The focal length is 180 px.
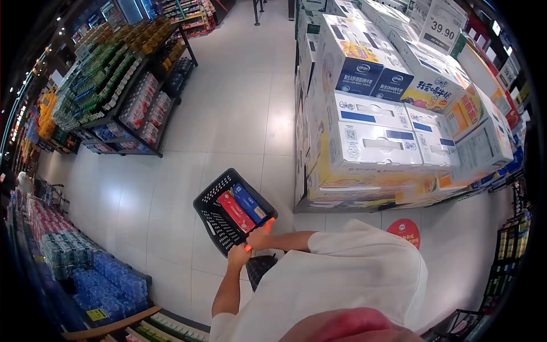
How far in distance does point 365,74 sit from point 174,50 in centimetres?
239.1

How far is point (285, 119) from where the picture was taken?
72.84 inches

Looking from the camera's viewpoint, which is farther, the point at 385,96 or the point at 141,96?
the point at 141,96

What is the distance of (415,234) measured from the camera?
4.094 feet

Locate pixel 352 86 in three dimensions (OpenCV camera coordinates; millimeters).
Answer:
(202, -179, 362)

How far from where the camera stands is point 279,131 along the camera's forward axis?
6.045 feet

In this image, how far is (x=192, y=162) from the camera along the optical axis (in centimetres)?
169.6

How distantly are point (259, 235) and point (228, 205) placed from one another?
63.9cm

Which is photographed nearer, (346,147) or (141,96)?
(346,147)

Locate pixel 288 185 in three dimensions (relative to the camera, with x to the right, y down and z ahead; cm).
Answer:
(17.9, 22.5, 160.4)

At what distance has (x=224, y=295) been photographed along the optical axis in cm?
40.8

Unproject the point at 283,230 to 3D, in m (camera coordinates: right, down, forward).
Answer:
(0.119, 0.555, 1.342)

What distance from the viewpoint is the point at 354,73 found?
0.324 meters

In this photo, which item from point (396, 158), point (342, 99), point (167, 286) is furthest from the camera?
point (167, 286)

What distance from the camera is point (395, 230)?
135.9 cm

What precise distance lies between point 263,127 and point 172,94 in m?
1.253

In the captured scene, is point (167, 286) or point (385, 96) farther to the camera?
point (167, 286)

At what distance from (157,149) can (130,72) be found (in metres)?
0.931

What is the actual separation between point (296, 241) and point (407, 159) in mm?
400

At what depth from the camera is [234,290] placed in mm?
447

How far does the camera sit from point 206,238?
4.898 ft

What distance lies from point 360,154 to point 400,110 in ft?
0.681

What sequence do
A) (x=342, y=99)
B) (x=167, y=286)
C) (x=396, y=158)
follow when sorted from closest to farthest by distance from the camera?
(x=396, y=158), (x=342, y=99), (x=167, y=286)
